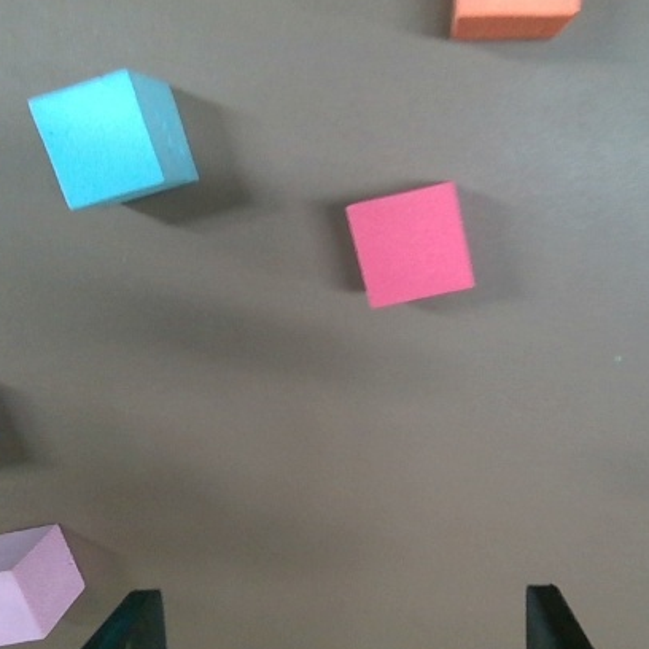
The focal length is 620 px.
[request] If motion from the light blue block @ column 113, row 136's position to the pink block @ column 10, row 590's position continued one more equal step, would it end up to the right or left of the pink block @ column 10, row 590?
[reply] left
[request] Rotate the picture 90 degrees clockwise: which edge, bottom or top, is the pink block @ column 10, row 590 now closer to?
[reply] top
[request] Sweeping your eyes across this photo in one direction, from which side, left or right, should you start so that the orange block @ column 490, row 13 is seen before the light blue block @ column 113, row 136?
[reply] right
[request] Calling sorted(objects, key=lambda o: o.y) on pixel coordinates with y pointing down, which is first, the pink block @ column 10, row 590 or the orange block @ column 490, row 13?
[reply] the orange block
[request] Suppose the orange block @ column 490, row 13 gets flicked horizontally so it leaves the picture as soon as possible. Does it go left or right?
[reply] right
